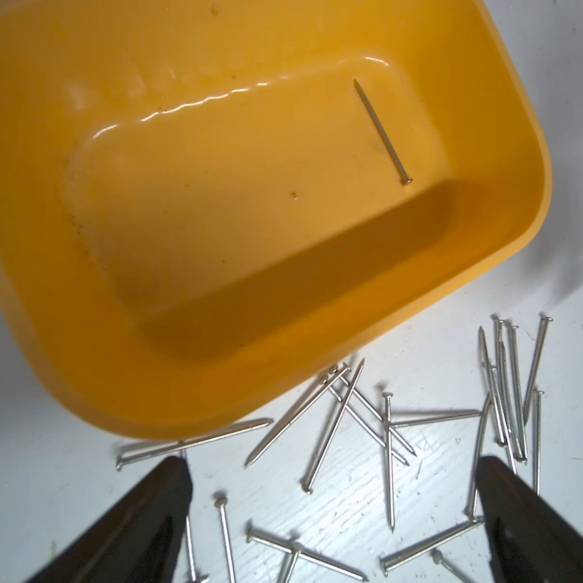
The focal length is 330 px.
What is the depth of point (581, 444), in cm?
23.9
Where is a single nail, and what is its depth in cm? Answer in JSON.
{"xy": [383, 133], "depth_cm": 21.8}
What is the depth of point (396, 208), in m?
0.217
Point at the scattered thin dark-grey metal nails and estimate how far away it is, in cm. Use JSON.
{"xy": [389, 444], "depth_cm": 19.3}
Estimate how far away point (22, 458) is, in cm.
15.1
